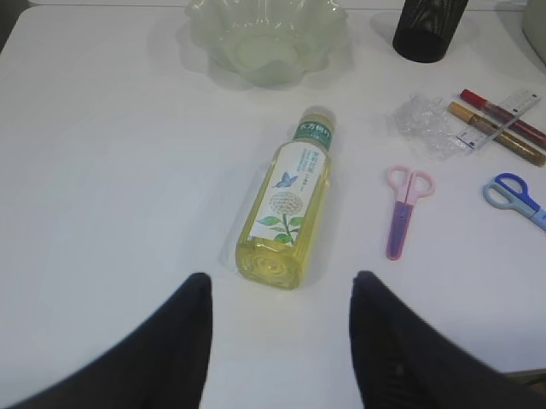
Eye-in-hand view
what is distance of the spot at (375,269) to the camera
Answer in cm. 39.5cm.
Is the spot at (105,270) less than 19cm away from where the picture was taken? No
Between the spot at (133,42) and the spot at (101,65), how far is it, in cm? approx 6.4cm
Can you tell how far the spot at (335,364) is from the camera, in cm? 33.9cm, roughly.
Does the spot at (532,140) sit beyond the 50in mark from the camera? No
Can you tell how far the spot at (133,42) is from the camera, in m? The camera is 0.593m from the spot at (133,42).
